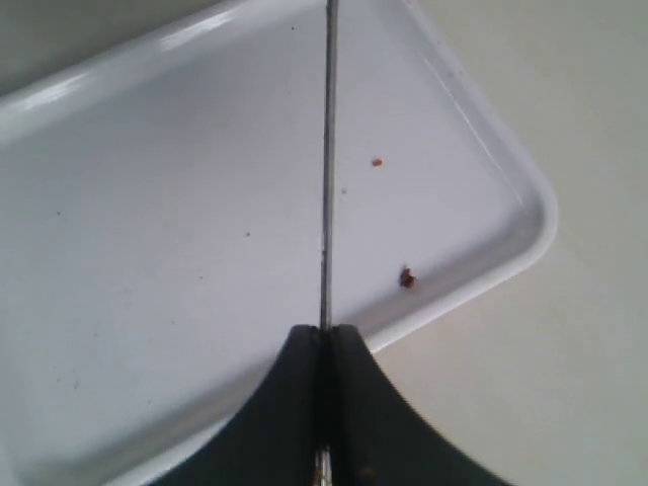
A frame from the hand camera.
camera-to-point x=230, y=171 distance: 24.2 cm
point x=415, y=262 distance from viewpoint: 22.4 cm
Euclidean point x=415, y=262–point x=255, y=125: 10.4 cm
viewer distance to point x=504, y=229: 22.8 cm
